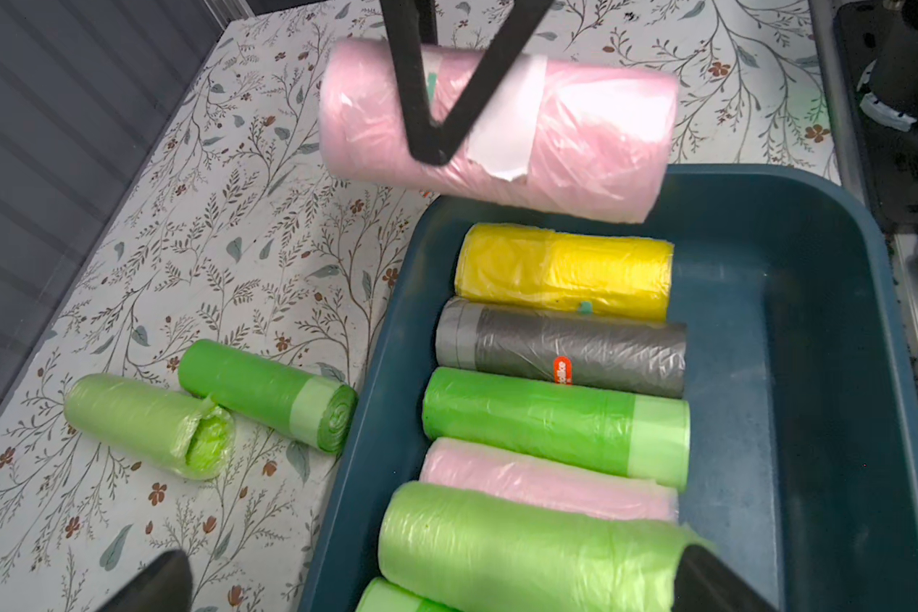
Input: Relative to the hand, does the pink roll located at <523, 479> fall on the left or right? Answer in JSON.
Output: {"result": "right"}
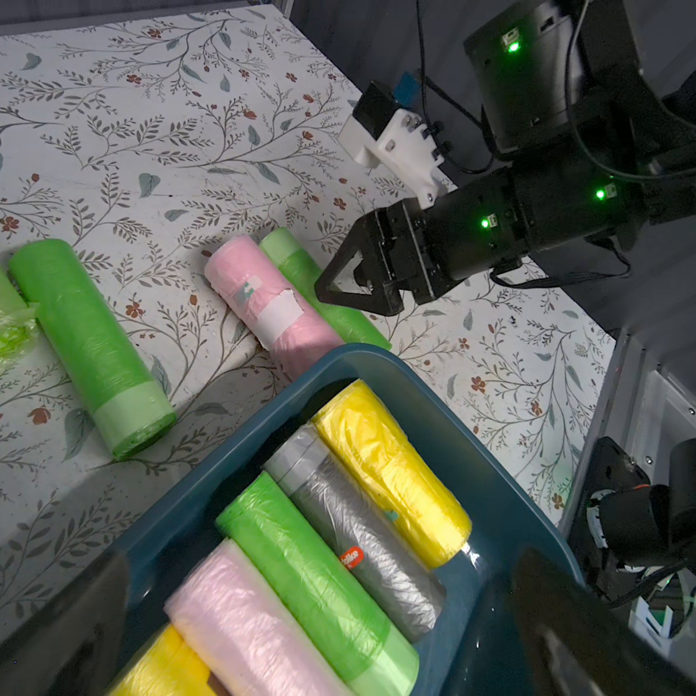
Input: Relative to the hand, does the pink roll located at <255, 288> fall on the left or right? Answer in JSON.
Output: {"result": "left"}
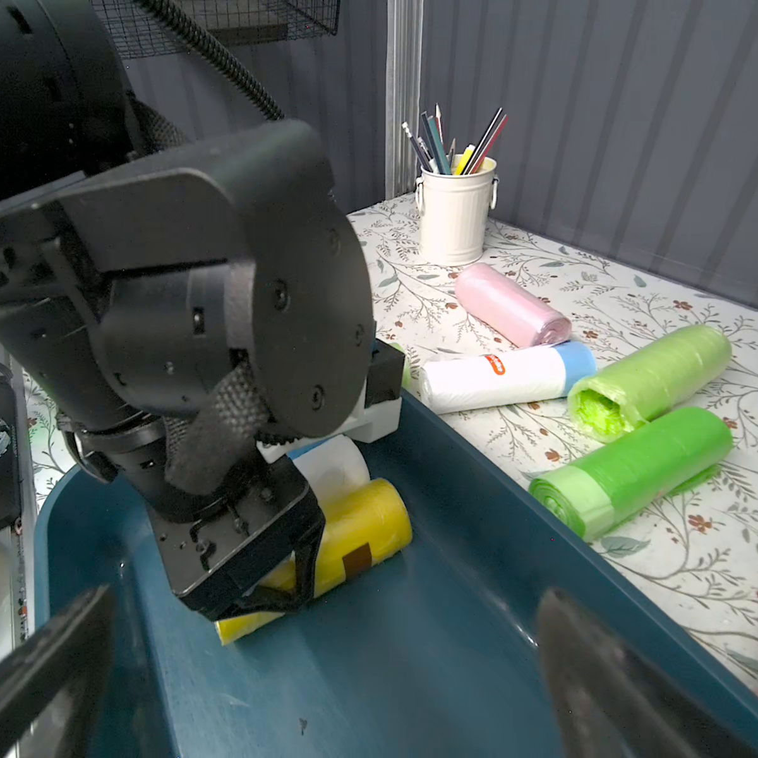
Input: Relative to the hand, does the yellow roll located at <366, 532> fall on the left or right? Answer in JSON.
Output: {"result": "right"}
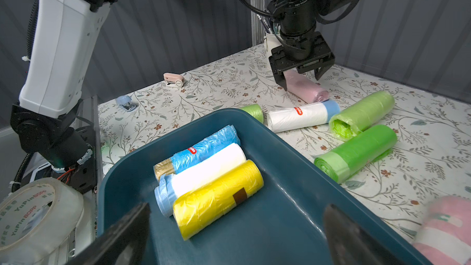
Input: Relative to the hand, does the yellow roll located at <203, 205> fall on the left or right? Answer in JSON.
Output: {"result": "left"}
